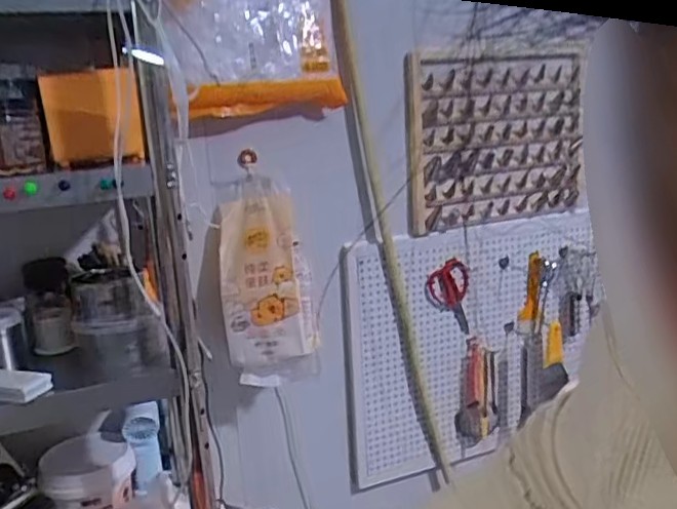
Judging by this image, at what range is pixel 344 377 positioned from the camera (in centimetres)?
118.4

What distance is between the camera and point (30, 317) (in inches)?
34.09

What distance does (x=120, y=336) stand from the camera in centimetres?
81.0

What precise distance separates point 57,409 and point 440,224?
71.7 cm

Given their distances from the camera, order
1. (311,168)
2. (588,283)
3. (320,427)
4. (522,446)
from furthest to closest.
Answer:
(588,283) > (320,427) > (311,168) > (522,446)

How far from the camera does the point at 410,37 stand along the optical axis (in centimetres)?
112.7

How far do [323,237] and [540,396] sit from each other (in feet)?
1.946

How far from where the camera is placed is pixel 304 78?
102.1 centimetres

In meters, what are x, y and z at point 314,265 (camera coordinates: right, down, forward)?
(-0.040, 0.018, 1.080)

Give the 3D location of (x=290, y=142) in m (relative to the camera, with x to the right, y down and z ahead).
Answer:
(-0.077, -0.180, 1.038)

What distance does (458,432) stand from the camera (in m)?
1.298

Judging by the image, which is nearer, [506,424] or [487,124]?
[487,124]

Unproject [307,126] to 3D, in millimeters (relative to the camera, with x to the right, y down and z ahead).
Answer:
(-50, -204, 1033)

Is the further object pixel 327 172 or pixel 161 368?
pixel 327 172

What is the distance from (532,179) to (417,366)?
1.415 feet

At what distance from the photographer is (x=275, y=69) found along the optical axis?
0.999 metres

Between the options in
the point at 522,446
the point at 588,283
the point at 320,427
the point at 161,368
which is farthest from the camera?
the point at 588,283

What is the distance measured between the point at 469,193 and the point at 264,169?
15.66 inches

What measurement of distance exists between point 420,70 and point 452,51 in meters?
0.087

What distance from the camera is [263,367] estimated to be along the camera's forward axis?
1.003 meters

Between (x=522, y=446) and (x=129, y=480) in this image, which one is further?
(x=129, y=480)

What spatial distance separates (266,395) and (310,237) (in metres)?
0.287

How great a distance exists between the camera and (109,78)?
77.6 cm
